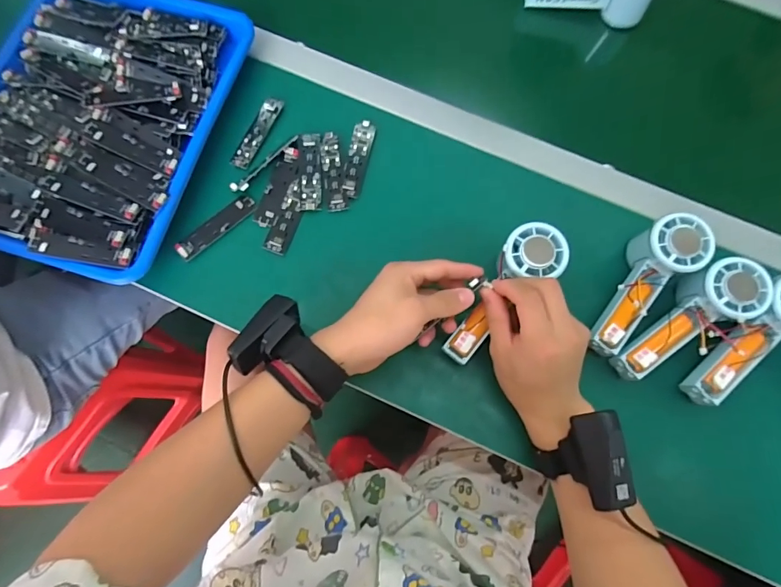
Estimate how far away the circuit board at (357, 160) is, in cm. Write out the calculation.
Opposite edges: (367, 120), (348, 198)
True size ≈ 9.0 cm
Apparent size = √((367 − 348)² + (198 − 120)²) = 80 px
Focal length ≈ 430 px
Depth = focal length × true size ÷ apparent size = 430 × 9.0 ÷ 80 = 48.4 cm
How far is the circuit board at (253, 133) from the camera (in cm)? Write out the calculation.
Opposite edges: (277, 99), (237, 167)
True size ≈ 8.9 cm
Apparent size = √((277 − 237)² + (167 − 99)²) = 79 px
Depth = focal length × true size ÷ apparent size = 430 × 8.9 ÷ 79 = 48.4 cm
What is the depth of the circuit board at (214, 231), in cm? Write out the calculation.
Opposite edges: (179, 255), (253, 199)
True size ≈ 9.8 cm
Apparent size = √((253 − 179)² + (255 − 199)²) = 93 px
Depth = focal length × true size ÷ apparent size = 430 × 9.8 ÷ 93 = 45.3 cm
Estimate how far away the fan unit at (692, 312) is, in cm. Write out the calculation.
Opposite edges: (609, 360), (769, 274)
True size ≈ 17.1 cm
Apparent size = √((769 − 609)² + (360 − 274)²) = 182 px
Depth = focal length × true size ÷ apparent size = 430 × 17.1 ÷ 182 = 40.4 cm
